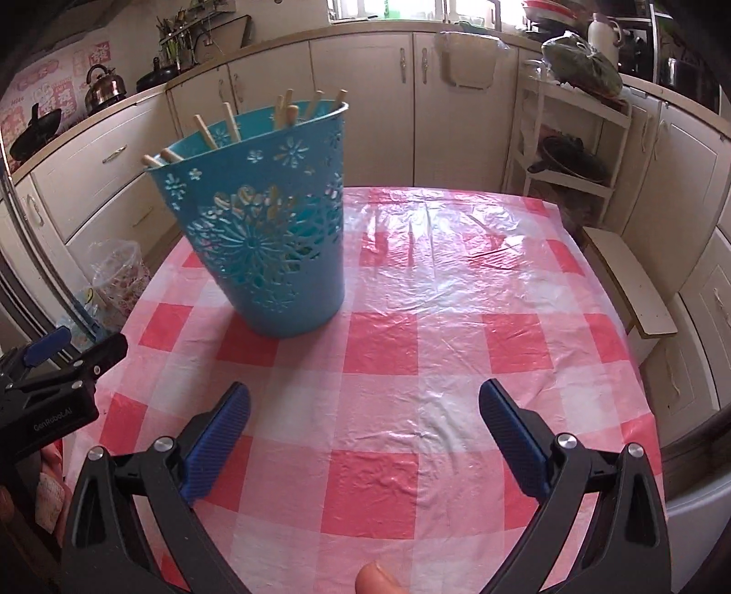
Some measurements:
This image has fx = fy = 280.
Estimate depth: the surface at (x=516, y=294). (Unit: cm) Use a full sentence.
The distance from the camera to the surface at (x=516, y=294) is 23.8 centimetres.

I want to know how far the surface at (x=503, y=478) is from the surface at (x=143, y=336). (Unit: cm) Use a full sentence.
In the real scene, the surface at (x=503, y=478) and the surface at (x=143, y=336) are separated by 34.3 centimetres, point to point.

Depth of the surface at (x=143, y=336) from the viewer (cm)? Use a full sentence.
In camera coordinates, the surface at (x=143, y=336) has a depth of 22.6 centimetres.

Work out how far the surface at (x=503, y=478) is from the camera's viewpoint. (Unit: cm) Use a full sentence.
In camera coordinates, the surface at (x=503, y=478) has a depth of 13.7 centimetres.

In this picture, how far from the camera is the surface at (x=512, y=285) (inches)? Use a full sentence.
The range from the camera to the surface at (x=512, y=285) is 9.6 inches.

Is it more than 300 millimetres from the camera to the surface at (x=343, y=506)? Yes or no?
No

